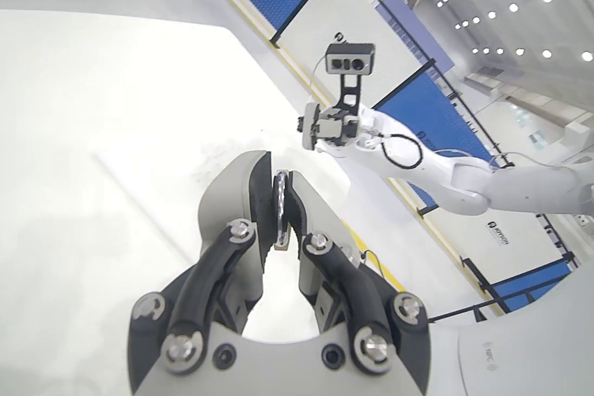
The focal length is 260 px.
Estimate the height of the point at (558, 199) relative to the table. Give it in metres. Roughly 0.371 m
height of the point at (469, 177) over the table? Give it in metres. Roughly 0.269 m
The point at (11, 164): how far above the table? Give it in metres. Roughly 0.000 m
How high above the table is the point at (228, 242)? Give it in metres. Roughly 0.217 m
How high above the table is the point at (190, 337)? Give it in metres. Roughly 0.222 m
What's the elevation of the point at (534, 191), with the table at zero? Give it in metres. Roughly 0.348 m
